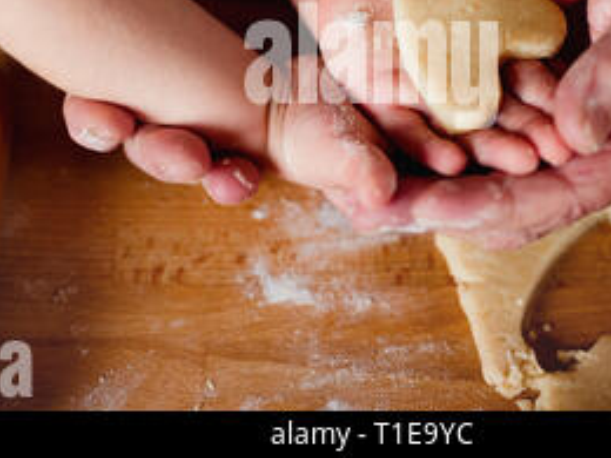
- the heart-shaped dough piece at x=471, y=43 to the surface at x=583, y=73 dist: 4.5 cm.
- true distance the surface at x=346, y=102 to the surface at x=579, y=353: 11.9 cm.
- measured depth of the surface at x=346, y=102: 48.5 cm.
- lens-to-heart-shaped dough piece at x=471, y=43 distance: 46.5 cm.
